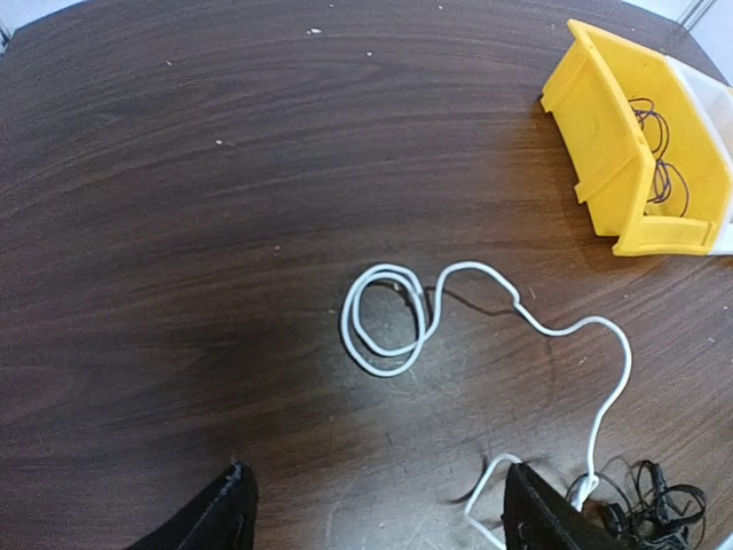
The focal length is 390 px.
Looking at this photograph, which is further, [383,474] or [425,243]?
[425,243]

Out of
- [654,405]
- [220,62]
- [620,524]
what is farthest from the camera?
[220,62]

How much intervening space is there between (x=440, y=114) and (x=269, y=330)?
0.196m

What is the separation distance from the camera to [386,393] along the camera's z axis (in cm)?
19.9

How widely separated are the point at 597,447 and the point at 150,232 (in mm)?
311

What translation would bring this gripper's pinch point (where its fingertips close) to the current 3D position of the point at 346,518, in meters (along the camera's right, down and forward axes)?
(-0.017, 0.067, 0.082)

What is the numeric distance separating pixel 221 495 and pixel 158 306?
15.4 centimetres

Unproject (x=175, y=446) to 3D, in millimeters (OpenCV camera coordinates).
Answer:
(-106, 84, 173)

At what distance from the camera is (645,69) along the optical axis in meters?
0.250

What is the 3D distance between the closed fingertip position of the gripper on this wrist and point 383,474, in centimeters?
10.3

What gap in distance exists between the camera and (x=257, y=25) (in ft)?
0.903

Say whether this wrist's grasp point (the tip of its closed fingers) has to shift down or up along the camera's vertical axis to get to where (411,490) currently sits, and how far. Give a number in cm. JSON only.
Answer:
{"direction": "down", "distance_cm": 5.5}

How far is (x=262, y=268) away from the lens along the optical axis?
210 millimetres

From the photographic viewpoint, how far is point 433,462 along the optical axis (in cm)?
19.1

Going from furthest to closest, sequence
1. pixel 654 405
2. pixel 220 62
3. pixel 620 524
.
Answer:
pixel 220 62
pixel 654 405
pixel 620 524

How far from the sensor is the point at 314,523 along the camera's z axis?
0.172 m

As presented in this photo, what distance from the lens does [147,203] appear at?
0.695 feet

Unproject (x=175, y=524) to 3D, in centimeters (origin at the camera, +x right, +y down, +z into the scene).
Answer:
(-4.0, 4.8, 6.0)

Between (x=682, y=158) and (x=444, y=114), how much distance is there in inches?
8.23

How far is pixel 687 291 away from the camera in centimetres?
25.5

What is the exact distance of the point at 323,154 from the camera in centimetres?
23.9

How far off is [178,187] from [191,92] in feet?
0.289

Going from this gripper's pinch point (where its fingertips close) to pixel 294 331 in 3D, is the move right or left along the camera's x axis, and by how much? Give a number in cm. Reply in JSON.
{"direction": "left", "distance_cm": 4.5}

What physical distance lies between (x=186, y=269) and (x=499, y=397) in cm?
19.4

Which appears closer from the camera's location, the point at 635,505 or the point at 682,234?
the point at 635,505

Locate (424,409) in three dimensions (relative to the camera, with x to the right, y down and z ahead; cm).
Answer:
(2.6, 6.6, 19.9)

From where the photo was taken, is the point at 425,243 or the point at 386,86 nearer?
the point at 425,243
